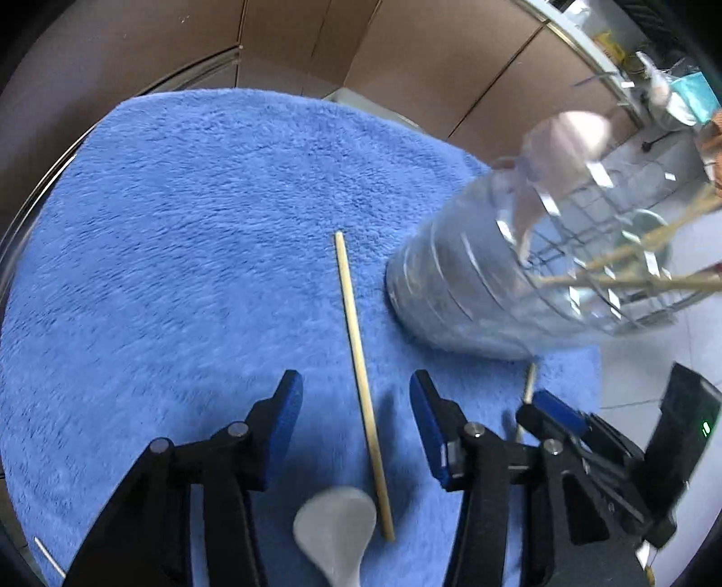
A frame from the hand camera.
The distance between the lens and the wooden chopstick at <361, 384> is one hundred forty-four millimetres.
The segment joining the wooden chopstick at <361, 384> and the blue towel at <180, 225> has a length of one hundred forty millimetres.
Looking through the camera, the white spoon at <336, 531> is about ninety-eight millimetres away.
